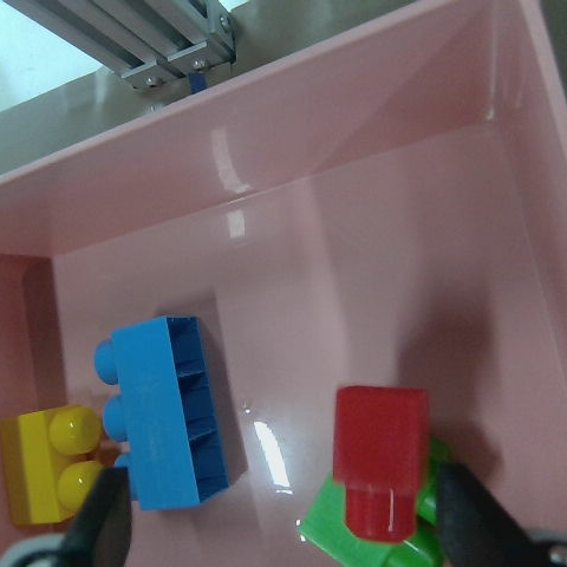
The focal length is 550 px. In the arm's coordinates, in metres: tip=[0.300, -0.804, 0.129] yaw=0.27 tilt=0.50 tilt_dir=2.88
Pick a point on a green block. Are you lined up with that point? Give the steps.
Green block: pixel (323, 526)
Where the gripper would land: (336, 449)
Gap right in the image ≈ -0.018 m
Gap up in the image ≈ -0.039 m
Image right, in the arm's axes = (cos(yaw), sin(yaw)) = (cos(0.27), sin(0.27)) = (0.964, 0.267)
Image up, in the arm's axes = (-sin(yaw), cos(yaw)) = (-0.267, 0.964)
Move = gap right × image right + gap up × image up = -0.018 × (0.964, 0.267) + (-0.039) × (-0.267, 0.964) = (-0.007, -0.042) m
Target = tip + move = (0.300, -0.804) + (-0.007, -0.042) = (0.293, -0.846) m
Distance to move = √((-0.007)² + (-0.042)²) = 0.043 m
Lined up (within 0.02 m)? 0.043 ≥ 0.02, so no
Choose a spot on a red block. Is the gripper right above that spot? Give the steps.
Red block: pixel (380, 422)
Where the gripper would land: (336, 449)
Gap right in the image ≈ 0.017 m
Gap up in the image ≈ 0.011 m
Image right, in the arm's axes = (cos(yaw), sin(yaw)) = (cos(0.27), sin(0.27)) = (0.964, 0.267)
Image up, in the arm's axes = (-sin(yaw), cos(yaw)) = (-0.267, 0.964)
Move = gap right × image right + gap up × image up = 0.017 × (0.964, 0.267) + 0.011 × (-0.267, 0.964) = (0.013, 0.015) m
Target = tip + move = (0.300, -0.804) + (0.013, 0.015) = (0.313, -0.789) m
Distance to move = √(0.013² + 0.015²) = 0.01985 m
Lined up (within 0.02 m)? 0.01985 < 0.02, so yes
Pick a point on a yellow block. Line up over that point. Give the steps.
Yellow block: pixel (44, 442)
Where the gripper would land: (336, 449)
Gap right in the image ≈ -0.182 m
Gap up in the image ≈ -0.010 m
Image right, in the arm's axes = (cos(yaw), sin(yaw)) = (cos(0.27), sin(0.27)) = (0.964, 0.267)
Image up, in the arm's axes = (-sin(yaw), cos(yaw)) = (-0.267, 0.964)
Move = gap right × image right + gap up × image up = -0.182 × (0.964, 0.267) + (-0.010) × (-0.267, 0.964) = (-0.173, -0.058) m
Target = tip + move = (0.300, -0.804) + (-0.173, -0.058) = (0.127, -0.862) m
Distance to move = √((-0.173)² + (-0.058)²) = 0.182 m
Lined up before the move (within 0.02 m)? 0.182 ≥ 0.02, so no
